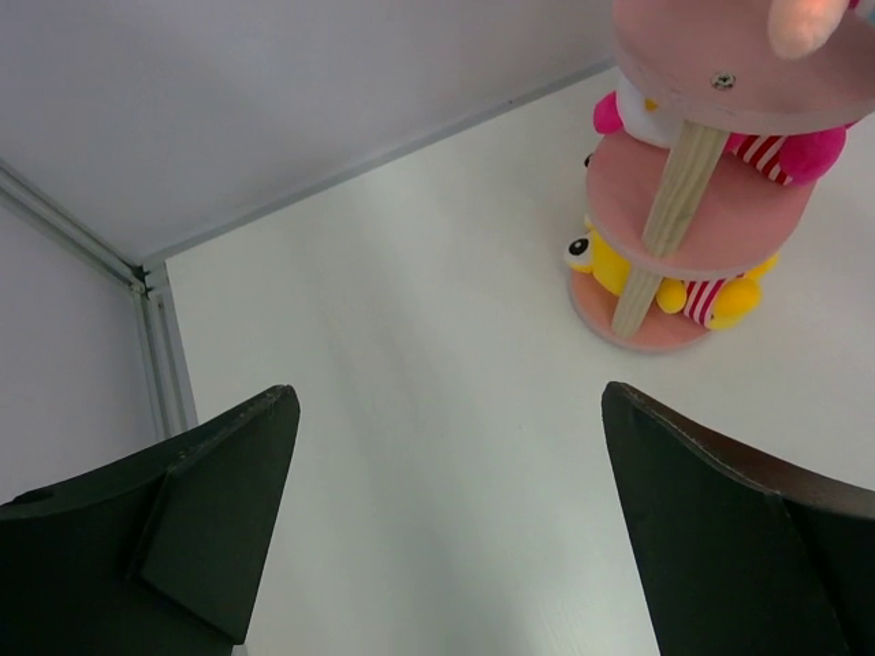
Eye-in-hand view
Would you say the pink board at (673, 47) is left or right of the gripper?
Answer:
right
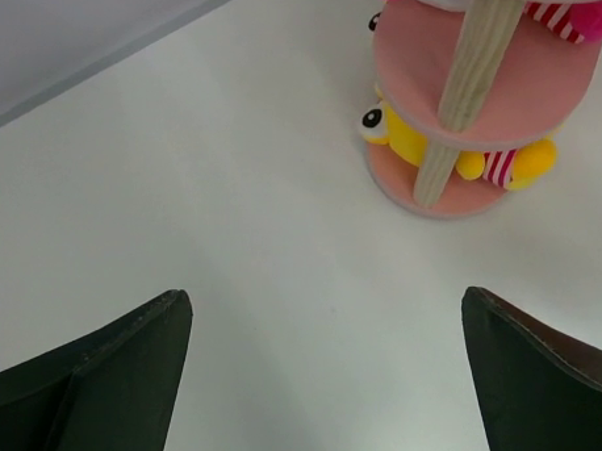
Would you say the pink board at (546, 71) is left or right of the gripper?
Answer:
right
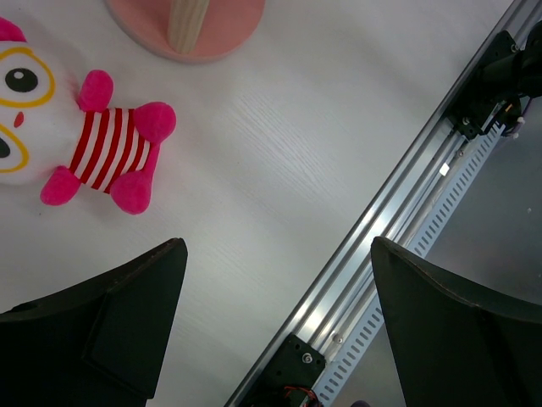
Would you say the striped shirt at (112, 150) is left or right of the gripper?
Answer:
left
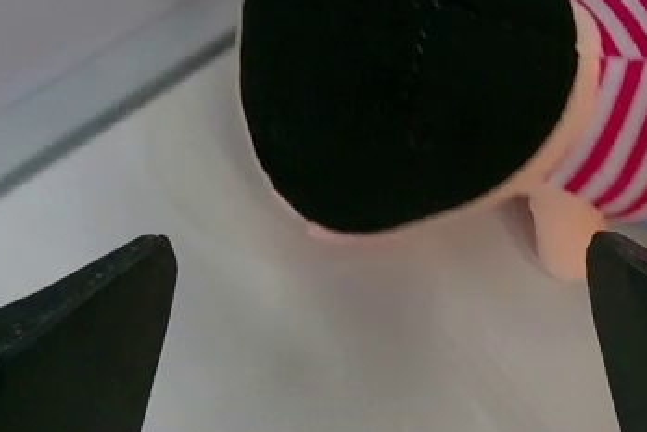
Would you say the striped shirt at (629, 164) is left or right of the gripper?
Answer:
right
